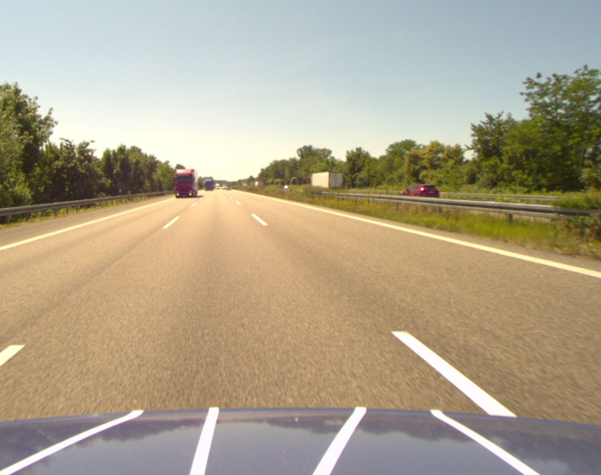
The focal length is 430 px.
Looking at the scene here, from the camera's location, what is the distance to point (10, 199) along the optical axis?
21.6 m

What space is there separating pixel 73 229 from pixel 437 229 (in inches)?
524

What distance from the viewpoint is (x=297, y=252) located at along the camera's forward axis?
10.5 m

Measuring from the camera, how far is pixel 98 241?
12.7 m

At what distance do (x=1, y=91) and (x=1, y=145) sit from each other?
295 inches

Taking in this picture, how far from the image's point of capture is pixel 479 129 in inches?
2188

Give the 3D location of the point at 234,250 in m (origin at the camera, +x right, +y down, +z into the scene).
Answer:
(-1.75, 0.31, 10.83)

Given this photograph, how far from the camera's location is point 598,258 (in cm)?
991

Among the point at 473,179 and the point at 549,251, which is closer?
the point at 549,251

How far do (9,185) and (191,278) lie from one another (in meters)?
21.6

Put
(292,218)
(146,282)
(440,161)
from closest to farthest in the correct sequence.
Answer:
(146,282)
(292,218)
(440,161)

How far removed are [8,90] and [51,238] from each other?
20407mm

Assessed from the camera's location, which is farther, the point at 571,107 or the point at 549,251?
the point at 571,107

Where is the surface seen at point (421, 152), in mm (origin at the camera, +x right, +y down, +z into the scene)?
(18976, -14431, 76429)

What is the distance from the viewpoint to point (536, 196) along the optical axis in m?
40.3

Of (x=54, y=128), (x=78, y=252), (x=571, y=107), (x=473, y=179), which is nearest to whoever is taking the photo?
(x=78, y=252)

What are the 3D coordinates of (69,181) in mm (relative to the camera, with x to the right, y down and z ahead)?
(-20872, -4866, 35406)

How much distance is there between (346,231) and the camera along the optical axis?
14.6 m

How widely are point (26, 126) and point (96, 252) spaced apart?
21566 mm

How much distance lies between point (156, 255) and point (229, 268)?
2434 millimetres

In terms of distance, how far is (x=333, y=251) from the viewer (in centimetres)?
1071

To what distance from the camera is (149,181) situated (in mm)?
72828

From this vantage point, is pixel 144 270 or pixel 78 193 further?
pixel 78 193
